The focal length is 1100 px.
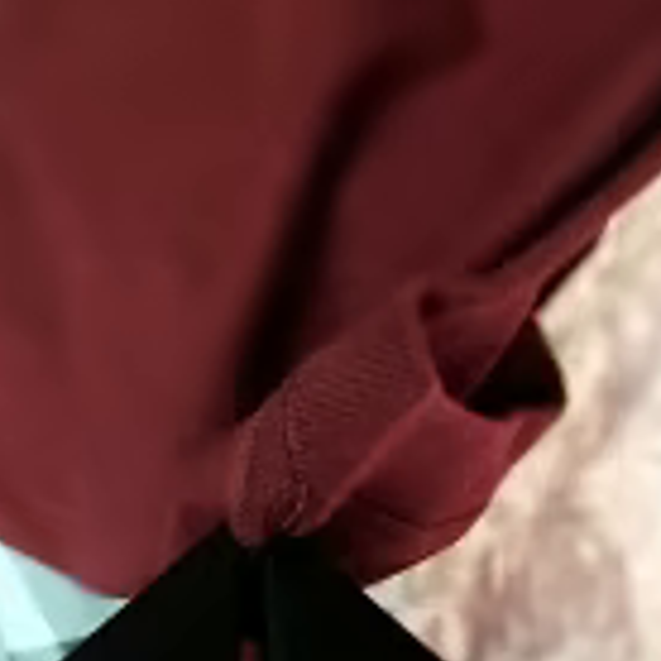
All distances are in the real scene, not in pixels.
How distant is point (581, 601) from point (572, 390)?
0.041 meters

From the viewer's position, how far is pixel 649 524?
201 mm

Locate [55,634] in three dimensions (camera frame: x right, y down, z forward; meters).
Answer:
(-0.112, 0.124, 0.435)

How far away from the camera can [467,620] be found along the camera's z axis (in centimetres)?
23.9

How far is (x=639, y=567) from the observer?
0.203 meters

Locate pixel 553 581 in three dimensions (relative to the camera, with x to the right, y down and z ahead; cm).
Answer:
(4.4, 5.0, 21.9)

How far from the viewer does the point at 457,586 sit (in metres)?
0.241

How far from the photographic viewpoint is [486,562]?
0.234 m

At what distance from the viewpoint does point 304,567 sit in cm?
14.0

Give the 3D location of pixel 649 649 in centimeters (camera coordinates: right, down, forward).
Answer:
(5.8, 5.8, 20.3)

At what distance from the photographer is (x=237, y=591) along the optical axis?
0.138 metres

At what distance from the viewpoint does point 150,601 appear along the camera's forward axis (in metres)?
0.130

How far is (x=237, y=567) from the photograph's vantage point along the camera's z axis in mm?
144
